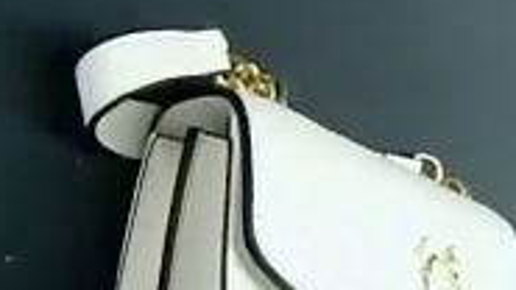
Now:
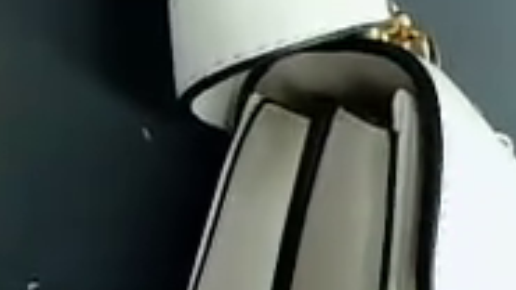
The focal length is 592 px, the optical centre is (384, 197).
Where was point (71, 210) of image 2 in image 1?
[27, 220]
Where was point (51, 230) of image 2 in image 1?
[15, 232]
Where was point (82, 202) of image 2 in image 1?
[35, 214]
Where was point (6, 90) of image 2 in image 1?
out of view
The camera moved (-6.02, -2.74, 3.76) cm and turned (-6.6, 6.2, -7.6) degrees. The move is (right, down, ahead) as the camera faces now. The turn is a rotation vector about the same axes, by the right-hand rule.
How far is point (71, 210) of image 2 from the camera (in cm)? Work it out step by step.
In image 1: (27, 220)
Lens distortion: too large to triangulate
Depth by eye ≈ 10.0 cm
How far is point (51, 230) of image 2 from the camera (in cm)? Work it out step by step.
In image 1: (15, 232)
Lens distortion: too large to triangulate
Depth by eye ≈ 9.7 cm
